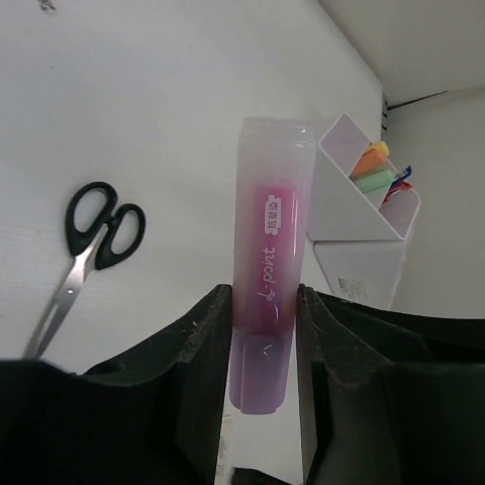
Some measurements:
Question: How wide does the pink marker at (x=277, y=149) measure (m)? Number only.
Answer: 0.022

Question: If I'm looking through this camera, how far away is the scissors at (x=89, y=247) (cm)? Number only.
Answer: 29.8

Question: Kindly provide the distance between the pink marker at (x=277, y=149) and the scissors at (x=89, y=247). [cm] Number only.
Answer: 23.2

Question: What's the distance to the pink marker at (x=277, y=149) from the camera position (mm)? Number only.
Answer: 117

